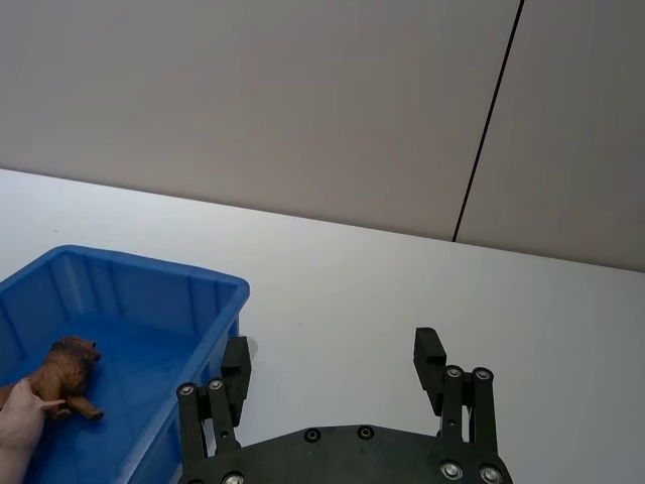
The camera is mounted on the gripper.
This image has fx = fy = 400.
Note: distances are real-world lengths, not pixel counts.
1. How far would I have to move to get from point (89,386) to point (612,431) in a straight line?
41.9 cm
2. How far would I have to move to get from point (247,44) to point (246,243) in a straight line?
24.5 cm
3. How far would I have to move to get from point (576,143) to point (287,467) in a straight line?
51.1 cm
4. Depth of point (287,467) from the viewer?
10.5 cm
